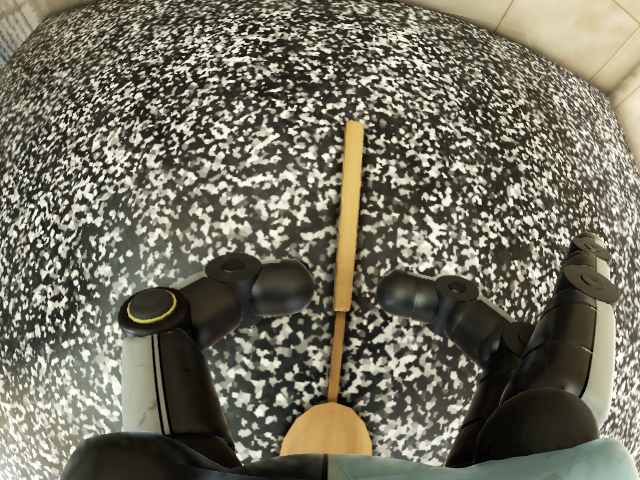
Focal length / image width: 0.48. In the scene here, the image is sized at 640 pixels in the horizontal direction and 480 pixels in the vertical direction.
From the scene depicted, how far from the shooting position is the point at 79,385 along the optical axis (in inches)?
5.90

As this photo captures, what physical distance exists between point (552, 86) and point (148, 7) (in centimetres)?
54.6

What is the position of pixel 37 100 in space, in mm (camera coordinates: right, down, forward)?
(-330, -163, 219)

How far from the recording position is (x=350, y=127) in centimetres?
21.6

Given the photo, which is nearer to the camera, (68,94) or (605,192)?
(68,94)

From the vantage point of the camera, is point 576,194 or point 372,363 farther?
point 576,194

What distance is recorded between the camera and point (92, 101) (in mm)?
220

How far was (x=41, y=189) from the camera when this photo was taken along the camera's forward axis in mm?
189

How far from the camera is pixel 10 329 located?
0.15 metres

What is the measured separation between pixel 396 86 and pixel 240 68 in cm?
14.2

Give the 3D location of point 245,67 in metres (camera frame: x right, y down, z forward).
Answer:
(-0.067, -0.156, 0.240)

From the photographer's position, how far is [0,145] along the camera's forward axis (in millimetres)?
199

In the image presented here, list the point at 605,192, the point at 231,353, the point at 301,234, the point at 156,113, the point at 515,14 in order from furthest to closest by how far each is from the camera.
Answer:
the point at 515,14, the point at 605,192, the point at 156,113, the point at 301,234, the point at 231,353

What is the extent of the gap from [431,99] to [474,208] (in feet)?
0.36

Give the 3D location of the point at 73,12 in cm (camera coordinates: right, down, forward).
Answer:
(-40.2, -37.1, 27.8)

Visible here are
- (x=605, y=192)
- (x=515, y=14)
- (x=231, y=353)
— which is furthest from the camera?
(x=515, y=14)

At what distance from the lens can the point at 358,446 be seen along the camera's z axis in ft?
0.50

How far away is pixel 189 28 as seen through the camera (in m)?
0.26

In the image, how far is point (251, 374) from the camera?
168 mm

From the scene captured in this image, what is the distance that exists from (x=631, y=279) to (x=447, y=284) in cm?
30.8

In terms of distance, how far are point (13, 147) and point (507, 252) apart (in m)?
0.49

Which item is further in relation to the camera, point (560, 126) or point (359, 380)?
point (560, 126)

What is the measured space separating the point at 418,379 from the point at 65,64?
0.49 meters
